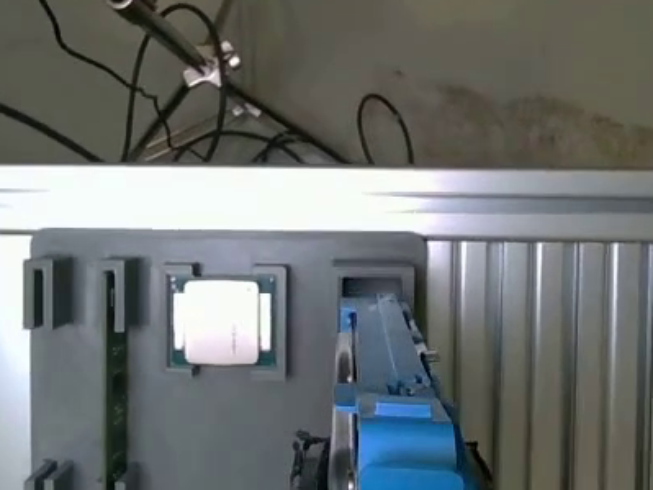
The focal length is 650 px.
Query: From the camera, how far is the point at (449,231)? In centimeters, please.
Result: 33.6cm
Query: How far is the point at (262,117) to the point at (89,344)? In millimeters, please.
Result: 837mm
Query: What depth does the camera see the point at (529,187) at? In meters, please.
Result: 0.334m
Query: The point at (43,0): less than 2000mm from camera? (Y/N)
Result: Y
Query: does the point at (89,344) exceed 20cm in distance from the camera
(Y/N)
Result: Y
